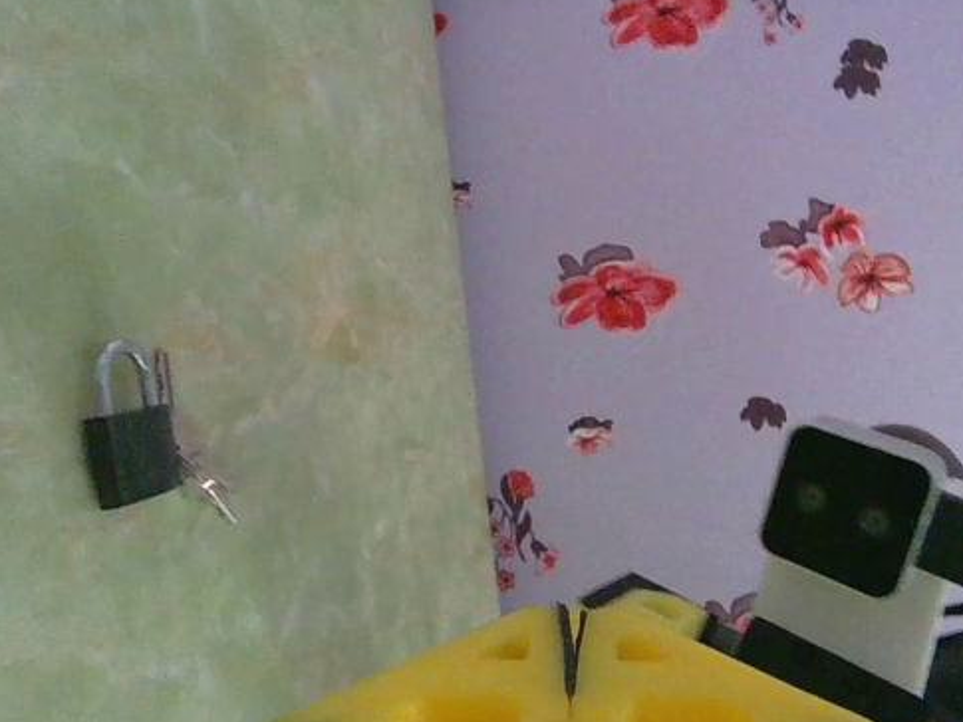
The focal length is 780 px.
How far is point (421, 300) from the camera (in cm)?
59.0
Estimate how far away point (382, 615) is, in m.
0.442
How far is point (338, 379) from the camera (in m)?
0.422
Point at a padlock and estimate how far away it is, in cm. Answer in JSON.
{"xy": [134, 455], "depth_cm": 23.8}
